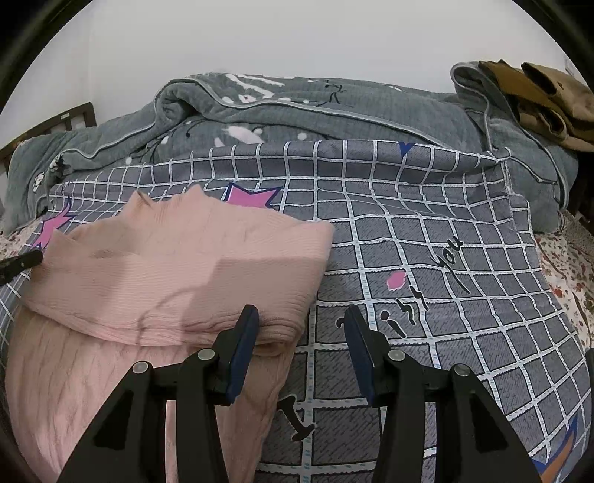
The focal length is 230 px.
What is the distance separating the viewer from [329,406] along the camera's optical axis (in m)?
0.105

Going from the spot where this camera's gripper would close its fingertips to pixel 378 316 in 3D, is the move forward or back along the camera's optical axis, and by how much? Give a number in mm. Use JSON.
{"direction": "forward", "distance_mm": 26}

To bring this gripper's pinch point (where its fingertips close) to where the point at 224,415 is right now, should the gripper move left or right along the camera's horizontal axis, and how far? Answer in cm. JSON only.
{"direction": "left", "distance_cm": 4.1}

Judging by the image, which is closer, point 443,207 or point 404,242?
point 404,242

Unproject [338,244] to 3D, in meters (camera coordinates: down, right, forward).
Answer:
(-0.009, 0.037, 0.228)

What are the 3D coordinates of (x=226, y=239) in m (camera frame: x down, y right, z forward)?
(-0.014, -0.077, 0.226)

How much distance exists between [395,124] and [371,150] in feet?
0.262

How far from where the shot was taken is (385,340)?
8.6cm

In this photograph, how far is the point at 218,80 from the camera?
0.377m

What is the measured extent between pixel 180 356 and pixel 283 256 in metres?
0.109

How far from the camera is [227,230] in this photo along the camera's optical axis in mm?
238

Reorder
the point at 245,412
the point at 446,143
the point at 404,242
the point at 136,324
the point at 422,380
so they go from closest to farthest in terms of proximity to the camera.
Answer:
1. the point at 422,380
2. the point at 245,412
3. the point at 136,324
4. the point at 404,242
5. the point at 446,143

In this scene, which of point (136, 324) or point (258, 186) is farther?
point (258, 186)

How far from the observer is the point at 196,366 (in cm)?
6.8

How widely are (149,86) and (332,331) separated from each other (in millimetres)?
1059

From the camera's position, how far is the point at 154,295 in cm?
14.9

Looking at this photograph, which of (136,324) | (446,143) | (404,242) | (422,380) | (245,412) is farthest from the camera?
(446,143)

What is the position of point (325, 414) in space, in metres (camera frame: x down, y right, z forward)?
(0.086, 0.013, 0.101)

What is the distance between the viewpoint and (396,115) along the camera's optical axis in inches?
12.08

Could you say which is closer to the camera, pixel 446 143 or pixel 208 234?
pixel 208 234

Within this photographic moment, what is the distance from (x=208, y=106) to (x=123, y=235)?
0.279 metres

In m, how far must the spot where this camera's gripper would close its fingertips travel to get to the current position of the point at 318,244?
0.078

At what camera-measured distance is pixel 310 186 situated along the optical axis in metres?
0.323

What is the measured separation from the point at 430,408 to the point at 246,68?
86.9 cm

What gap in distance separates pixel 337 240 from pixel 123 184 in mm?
424

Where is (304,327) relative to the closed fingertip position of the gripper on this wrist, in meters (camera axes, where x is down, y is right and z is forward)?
(0.014, 0.001, 0.023)

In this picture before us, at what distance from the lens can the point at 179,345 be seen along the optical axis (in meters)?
0.124
